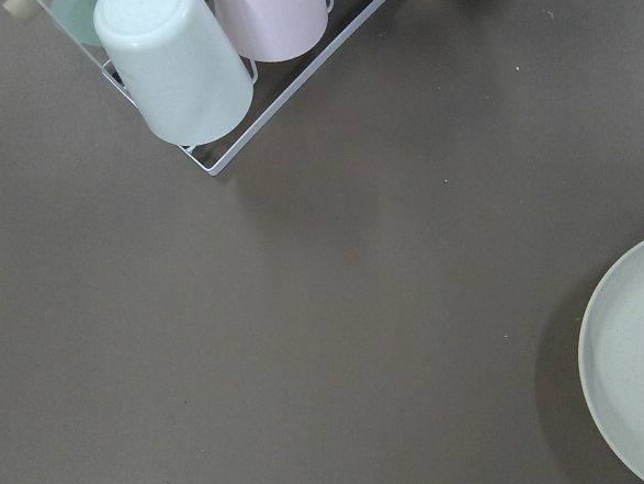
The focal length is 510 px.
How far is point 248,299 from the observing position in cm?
40.3

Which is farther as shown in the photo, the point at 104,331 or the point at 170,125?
the point at 104,331

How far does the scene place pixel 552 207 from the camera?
397mm

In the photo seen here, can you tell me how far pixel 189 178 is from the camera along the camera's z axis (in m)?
0.423

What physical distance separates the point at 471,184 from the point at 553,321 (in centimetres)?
12.1

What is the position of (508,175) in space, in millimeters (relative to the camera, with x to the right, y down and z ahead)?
(148, -53, 404)

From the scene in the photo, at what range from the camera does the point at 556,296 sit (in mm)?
387

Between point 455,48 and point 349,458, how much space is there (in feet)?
1.104

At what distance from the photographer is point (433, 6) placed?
1.414 ft

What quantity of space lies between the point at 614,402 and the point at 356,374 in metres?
0.189

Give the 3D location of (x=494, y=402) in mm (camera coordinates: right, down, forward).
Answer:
(128, 120, 377)

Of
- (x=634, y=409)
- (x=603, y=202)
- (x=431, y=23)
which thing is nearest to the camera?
(x=634, y=409)

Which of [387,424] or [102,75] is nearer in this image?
[387,424]

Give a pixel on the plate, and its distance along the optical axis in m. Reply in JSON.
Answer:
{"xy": [639, 369], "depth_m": 0.369}

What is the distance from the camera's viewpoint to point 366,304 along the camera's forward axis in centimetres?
39.6

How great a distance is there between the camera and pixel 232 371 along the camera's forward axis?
15.56 inches

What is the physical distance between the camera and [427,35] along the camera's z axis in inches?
16.82

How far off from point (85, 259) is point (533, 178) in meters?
0.367
